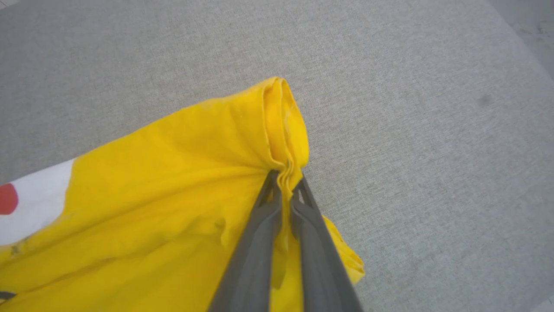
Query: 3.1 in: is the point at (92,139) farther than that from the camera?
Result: yep
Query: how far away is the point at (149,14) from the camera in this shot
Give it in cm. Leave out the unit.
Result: 19.2
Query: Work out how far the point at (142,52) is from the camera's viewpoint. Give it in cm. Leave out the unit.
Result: 17.5
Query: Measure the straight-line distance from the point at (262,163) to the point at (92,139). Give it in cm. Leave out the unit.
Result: 13.0
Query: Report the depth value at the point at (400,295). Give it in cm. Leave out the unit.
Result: 12.7
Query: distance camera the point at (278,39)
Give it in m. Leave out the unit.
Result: 0.181
